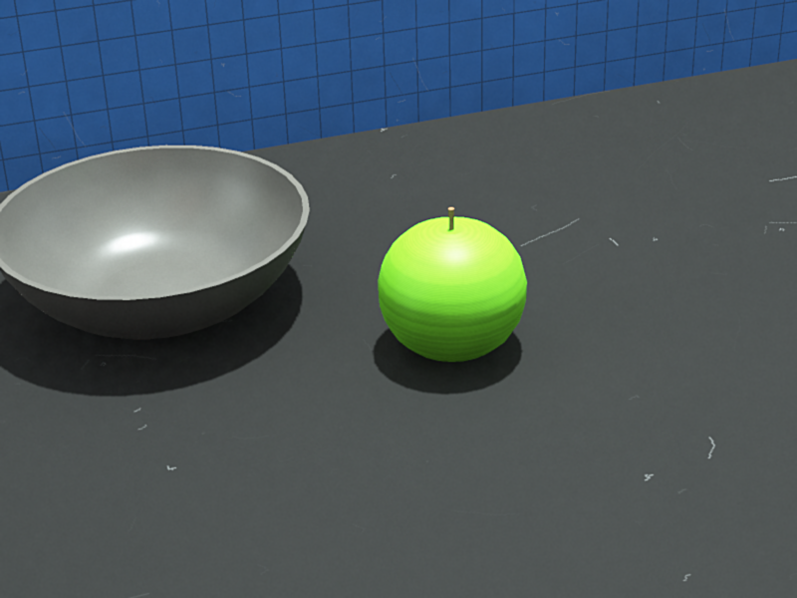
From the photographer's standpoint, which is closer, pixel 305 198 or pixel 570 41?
pixel 305 198

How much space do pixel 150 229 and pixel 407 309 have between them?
18.2cm

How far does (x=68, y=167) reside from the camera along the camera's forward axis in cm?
78.1

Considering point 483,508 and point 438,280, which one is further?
point 438,280

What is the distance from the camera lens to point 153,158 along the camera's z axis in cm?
79.6

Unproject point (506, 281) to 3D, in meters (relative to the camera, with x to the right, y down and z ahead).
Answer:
(0.047, -0.008, 0.675)

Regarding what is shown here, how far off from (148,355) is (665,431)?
23.7 cm

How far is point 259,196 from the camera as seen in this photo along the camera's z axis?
0.780 m

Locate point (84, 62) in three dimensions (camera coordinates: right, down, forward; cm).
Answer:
(-21.3, -16.1, 105.5)

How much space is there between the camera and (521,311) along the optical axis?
2.263ft

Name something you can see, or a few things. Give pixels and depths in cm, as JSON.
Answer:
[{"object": "bowl", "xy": [151, 238], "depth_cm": 79.2}]

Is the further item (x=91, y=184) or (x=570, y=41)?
(x=570, y=41)

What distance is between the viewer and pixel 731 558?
0.586 m

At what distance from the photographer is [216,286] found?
678 mm

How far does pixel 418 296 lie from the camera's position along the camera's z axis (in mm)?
669

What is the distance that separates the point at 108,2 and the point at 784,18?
1.735 ft

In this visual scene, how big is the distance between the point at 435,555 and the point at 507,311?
0.130 meters

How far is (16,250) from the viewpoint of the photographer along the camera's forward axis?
0.743 m
